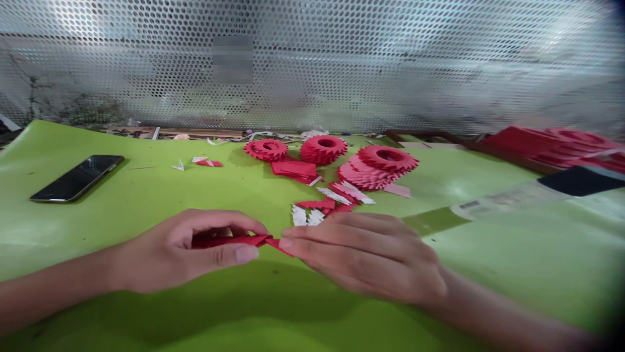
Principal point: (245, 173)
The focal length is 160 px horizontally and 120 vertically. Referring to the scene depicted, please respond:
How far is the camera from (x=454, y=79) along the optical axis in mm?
733

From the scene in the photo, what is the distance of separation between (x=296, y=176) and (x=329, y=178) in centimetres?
8.3

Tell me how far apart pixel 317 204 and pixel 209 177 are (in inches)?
9.01

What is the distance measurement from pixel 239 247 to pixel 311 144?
1.115 ft

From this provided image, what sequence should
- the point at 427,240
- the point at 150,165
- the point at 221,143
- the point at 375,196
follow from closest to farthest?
the point at 427,240 → the point at 375,196 → the point at 150,165 → the point at 221,143

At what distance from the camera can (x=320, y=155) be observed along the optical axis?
358 mm

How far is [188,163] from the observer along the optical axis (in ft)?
1.25

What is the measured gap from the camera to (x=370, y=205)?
0.30 m

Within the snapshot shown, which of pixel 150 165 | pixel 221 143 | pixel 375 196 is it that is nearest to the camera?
pixel 375 196

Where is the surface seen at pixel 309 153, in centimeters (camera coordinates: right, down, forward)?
(15.4, -6.5, 37.4)

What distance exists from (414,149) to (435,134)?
0.24m

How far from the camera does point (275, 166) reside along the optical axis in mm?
361

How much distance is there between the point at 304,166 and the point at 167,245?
32.9cm

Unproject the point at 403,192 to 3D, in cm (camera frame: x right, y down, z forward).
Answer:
(33.3, 5.4, 32.6)

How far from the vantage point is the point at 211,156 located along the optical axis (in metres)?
0.41

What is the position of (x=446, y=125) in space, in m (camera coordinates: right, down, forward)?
(1.003, -0.315, 0.771)

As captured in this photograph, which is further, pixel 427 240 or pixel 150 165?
pixel 150 165

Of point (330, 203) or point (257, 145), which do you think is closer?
point (330, 203)

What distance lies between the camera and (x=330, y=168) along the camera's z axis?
39.1cm

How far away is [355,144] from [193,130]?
1.776 feet

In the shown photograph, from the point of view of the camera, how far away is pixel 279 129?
0.56 meters

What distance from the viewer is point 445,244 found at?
0.24 metres

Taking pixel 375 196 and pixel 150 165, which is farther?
pixel 150 165
